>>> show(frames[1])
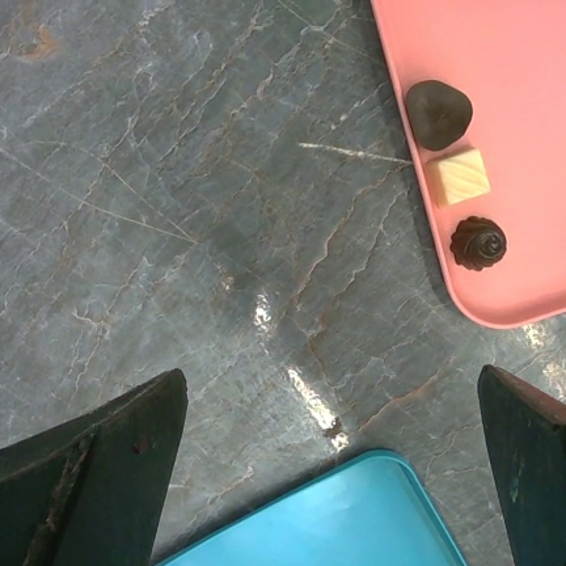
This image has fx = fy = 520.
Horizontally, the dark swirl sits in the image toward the right.
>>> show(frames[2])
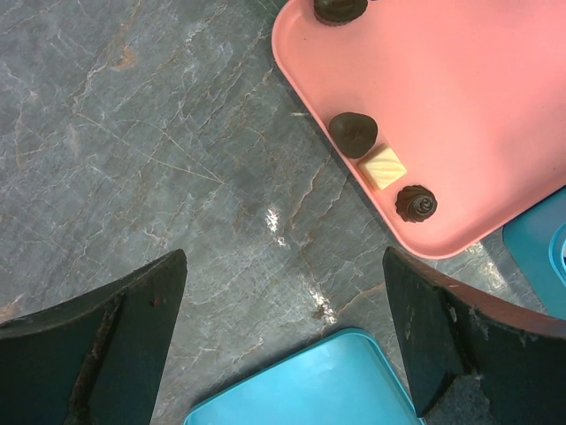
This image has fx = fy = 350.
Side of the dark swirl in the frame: right.
